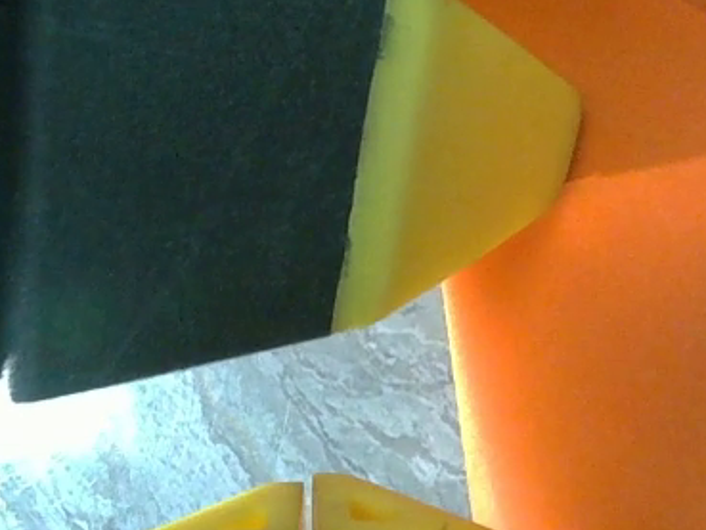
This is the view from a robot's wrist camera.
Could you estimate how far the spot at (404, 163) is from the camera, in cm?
7.0
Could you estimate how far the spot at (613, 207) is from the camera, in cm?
9.6
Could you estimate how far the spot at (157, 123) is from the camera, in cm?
6.5
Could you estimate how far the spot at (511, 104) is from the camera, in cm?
8.0
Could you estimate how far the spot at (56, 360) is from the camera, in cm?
7.2
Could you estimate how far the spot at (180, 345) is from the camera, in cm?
7.3
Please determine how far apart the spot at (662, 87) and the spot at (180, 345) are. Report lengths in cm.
6.3
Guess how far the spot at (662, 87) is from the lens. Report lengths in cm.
8.9
